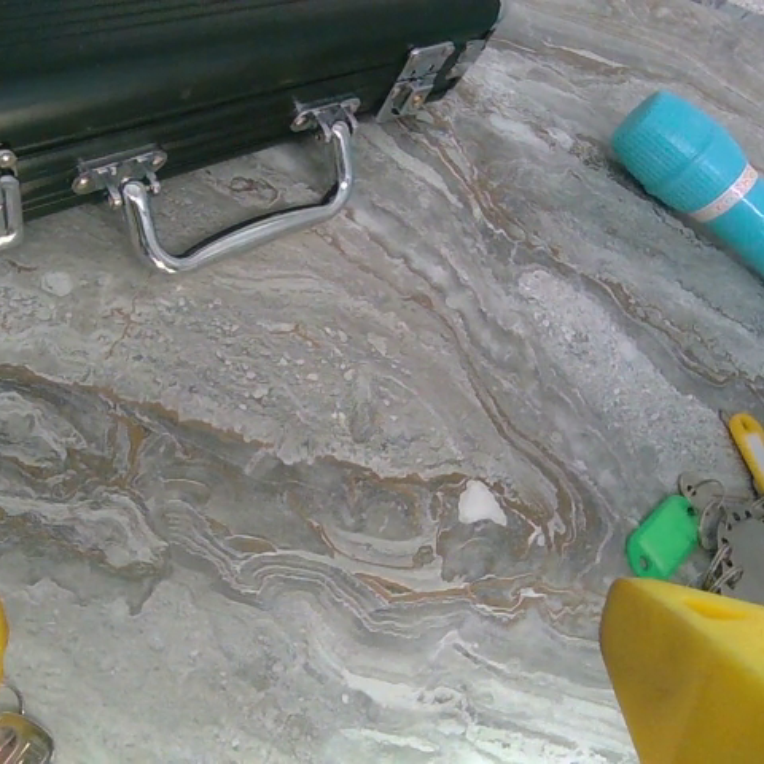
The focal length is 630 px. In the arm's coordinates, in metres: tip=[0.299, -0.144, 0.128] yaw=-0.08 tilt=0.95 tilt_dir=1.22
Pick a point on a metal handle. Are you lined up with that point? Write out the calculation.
Metal handle: at (236, 223)
Where the gripper would land if lowered vertically: (173, 653)
Offset right in the image ~ 0.012 m
Offset up in the image ~ 0.163 m
Image right, in the arm's axes = (cos(yaw), sin(yaw)) = (cos(-0.08), sin(-0.08)) = (0.997, -0.080)
Image up, in the arm's axes = (-sin(yaw), cos(yaw)) = (0.080, 0.997)
Move = offset right * image right + offset up * image up = 0.012 * (0.997, -0.080) + 0.163 * (0.080, 0.997) = (0.025, 0.162) m
Goal = tip + move = (0.299, -0.144) + (0.025, 0.162) = (0.324, 0.018) m
Distance to move = sqrt(0.025**2 + 0.162**2) = 0.164 m
Lined up (within 0.02 m)? 0.164 >= 0.02, so no
